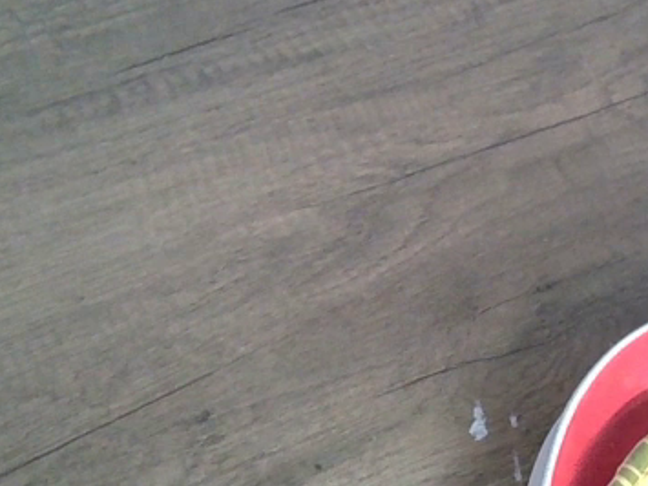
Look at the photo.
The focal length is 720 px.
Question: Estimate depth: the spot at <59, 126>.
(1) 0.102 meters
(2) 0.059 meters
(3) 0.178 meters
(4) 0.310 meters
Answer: (4)

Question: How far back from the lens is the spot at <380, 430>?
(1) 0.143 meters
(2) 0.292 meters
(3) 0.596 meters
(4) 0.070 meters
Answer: (2)

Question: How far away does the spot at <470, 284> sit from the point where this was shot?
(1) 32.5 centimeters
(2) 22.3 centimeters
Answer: (1)

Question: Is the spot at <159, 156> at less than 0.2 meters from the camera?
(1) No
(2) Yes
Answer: (1)

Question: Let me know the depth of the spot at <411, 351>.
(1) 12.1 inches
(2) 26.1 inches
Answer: (1)

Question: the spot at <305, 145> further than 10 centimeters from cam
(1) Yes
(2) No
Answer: (1)

